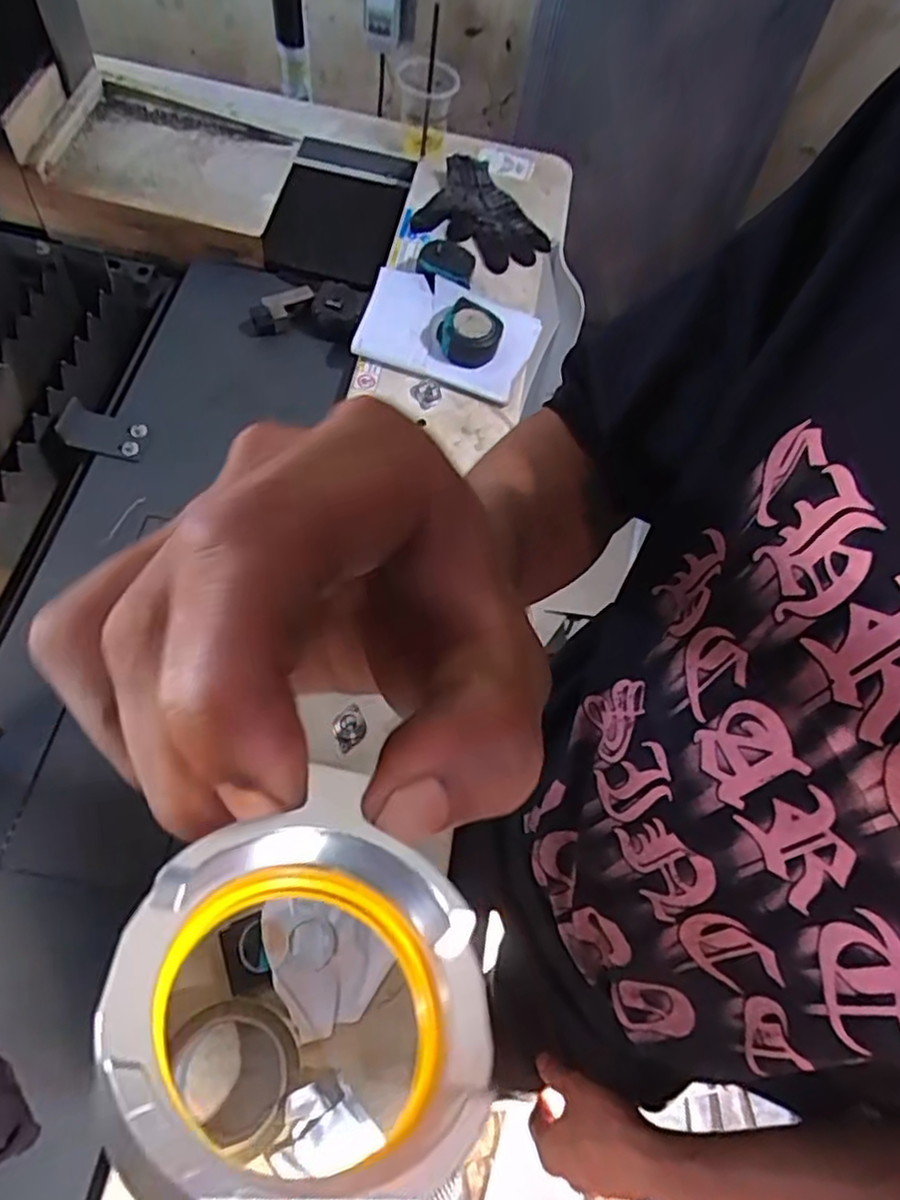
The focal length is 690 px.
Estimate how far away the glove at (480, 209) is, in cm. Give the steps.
Edges: (409, 231), (544, 231)
True size ≈ 19.1 cm
Apparent size = 544 − 409 = 135 px
Depth = focal length × true size ÷ apparent size = 690 × 19.1 ÷ 135 = 97.6 cm
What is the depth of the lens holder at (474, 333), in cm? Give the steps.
Edges: (483, 306), (453, 365)
True size ≈ 8.2 cm
Apparent size = √((483 − 453)² + (365 − 306)²) = 66 px
Depth = focal length × true size ÷ apparent size = 690 × 8.2 ÷ 66 = 85.7 cm
